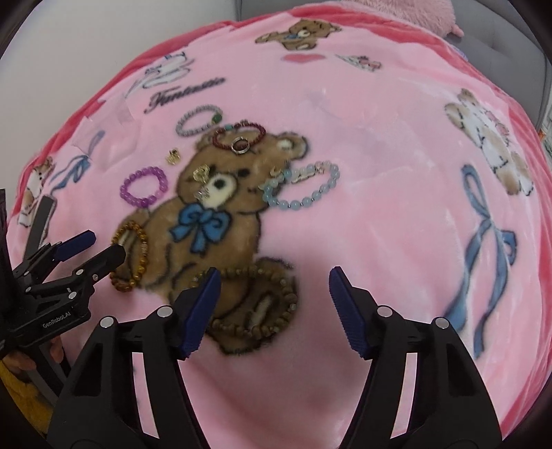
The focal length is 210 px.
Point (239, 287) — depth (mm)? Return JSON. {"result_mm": 145}
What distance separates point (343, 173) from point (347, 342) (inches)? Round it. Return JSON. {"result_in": 5}
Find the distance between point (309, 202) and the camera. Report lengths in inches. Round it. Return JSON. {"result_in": 7}
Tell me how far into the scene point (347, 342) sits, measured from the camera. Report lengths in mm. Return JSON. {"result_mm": 114}
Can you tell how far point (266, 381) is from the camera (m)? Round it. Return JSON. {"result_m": 0.11}
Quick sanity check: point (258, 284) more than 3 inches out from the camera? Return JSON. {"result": true}
